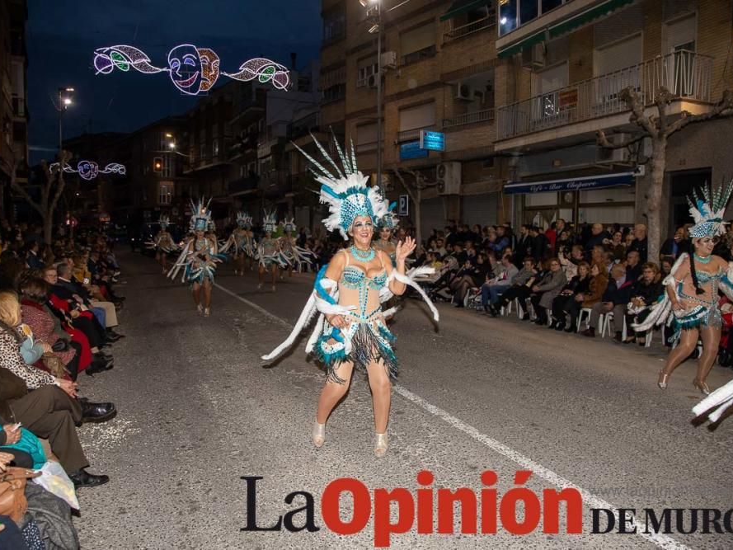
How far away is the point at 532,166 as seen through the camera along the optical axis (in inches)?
823

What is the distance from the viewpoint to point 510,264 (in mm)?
13061

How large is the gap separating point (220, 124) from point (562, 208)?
4466 centimetres

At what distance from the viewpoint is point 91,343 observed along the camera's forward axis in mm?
8231

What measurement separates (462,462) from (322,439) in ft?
3.79

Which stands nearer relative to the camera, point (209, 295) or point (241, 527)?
point (241, 527)

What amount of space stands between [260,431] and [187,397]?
1.49 metres

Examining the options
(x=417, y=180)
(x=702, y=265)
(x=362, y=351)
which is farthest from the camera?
(x=417, y=180)

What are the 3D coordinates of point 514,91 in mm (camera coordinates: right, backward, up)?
(5404, -21742, 6701)

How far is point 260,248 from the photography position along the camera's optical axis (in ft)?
59.2

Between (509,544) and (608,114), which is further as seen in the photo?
(608,114)

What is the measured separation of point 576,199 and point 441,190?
264 inches

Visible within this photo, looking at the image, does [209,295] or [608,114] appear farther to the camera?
[608,114]

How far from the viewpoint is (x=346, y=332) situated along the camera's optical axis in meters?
4.69

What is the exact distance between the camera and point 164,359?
8264 mm

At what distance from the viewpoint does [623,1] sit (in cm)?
1502

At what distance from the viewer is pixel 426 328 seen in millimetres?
10604

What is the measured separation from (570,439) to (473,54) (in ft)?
69.6

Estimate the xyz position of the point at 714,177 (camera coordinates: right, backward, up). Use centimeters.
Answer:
(844, -1434, 236)

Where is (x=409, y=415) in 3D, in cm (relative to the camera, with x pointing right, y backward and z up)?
(40, -561, -132)

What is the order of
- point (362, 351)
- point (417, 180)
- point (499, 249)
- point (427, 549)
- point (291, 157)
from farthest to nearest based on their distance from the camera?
point (291, 157)
point (417, 180)
point (499, 249)
point (362, 351)
point (427, 549)

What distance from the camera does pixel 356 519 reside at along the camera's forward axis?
3697 millimetres

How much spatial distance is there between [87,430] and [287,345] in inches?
75.4
